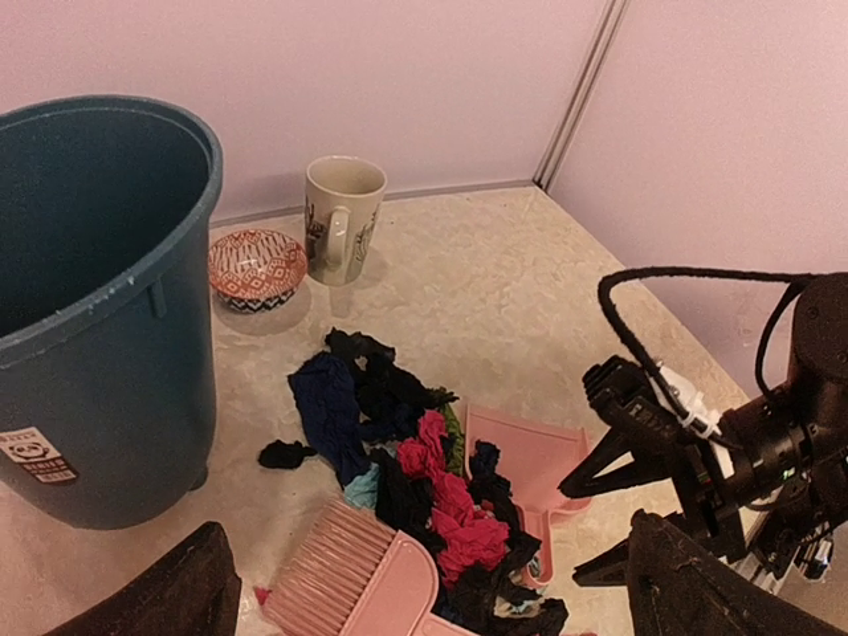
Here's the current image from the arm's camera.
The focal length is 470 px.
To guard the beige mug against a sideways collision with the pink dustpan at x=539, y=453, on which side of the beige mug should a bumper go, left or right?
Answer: Right
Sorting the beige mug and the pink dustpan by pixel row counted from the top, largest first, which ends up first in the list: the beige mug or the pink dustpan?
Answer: The pink dustpan
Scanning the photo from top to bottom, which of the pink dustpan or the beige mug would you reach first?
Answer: The beige mug
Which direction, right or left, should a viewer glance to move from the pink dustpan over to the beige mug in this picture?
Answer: Left
